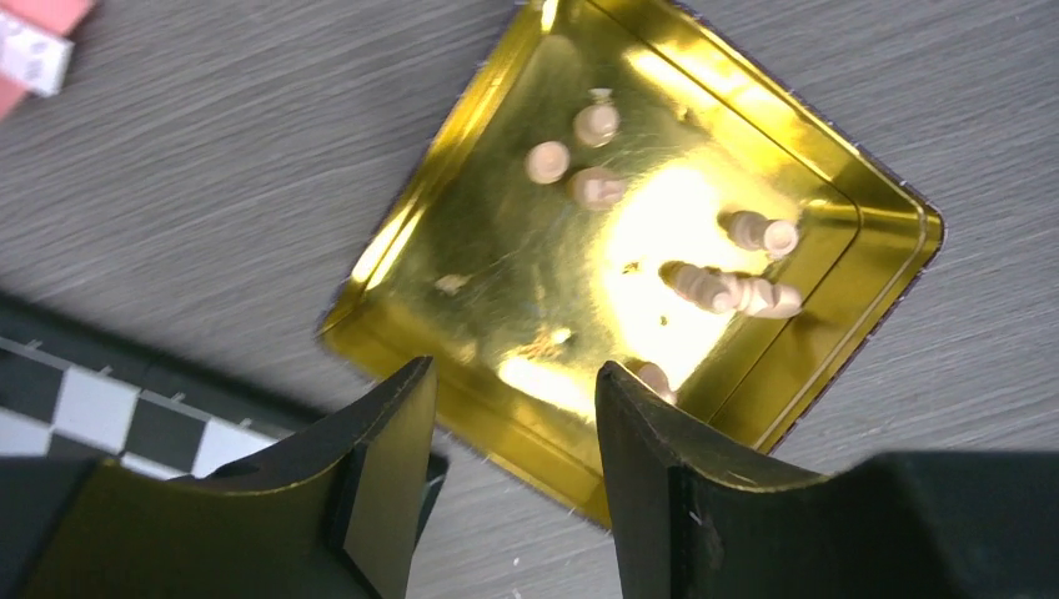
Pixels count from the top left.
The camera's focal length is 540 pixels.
### Which is further into the scene, the square black-and-pale-grey chequered board at pixel 75,412 or the pale beige pawn at pixel 550,155?
The square black-and-pale-grey chequered board

